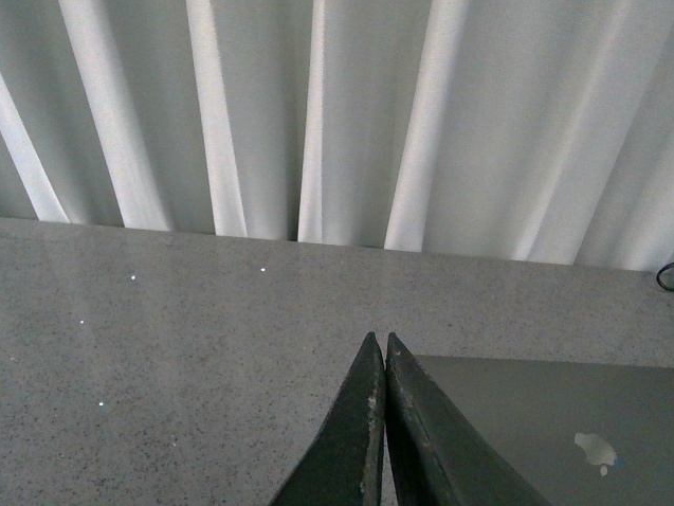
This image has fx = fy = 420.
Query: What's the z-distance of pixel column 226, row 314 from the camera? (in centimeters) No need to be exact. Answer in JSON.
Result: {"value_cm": 49}
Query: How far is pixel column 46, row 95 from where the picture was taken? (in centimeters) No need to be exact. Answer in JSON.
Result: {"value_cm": 57}
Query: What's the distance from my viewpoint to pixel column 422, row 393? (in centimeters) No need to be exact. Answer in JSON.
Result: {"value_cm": 8}
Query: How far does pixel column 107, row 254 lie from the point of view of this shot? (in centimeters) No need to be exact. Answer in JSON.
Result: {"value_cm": 59}
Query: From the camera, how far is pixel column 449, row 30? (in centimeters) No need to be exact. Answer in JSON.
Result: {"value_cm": 45}
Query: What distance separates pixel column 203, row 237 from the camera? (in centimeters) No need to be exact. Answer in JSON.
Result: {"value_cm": 64}
